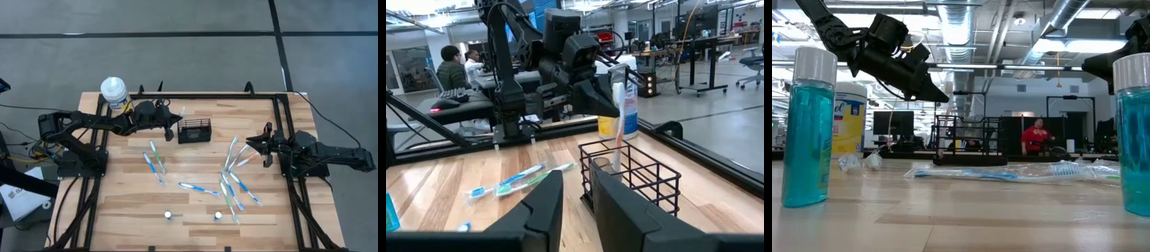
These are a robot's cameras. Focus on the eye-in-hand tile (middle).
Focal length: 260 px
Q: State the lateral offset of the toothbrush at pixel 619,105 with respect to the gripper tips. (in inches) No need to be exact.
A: right: 3in
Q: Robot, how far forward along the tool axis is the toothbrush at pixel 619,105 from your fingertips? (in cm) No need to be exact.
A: 27cm
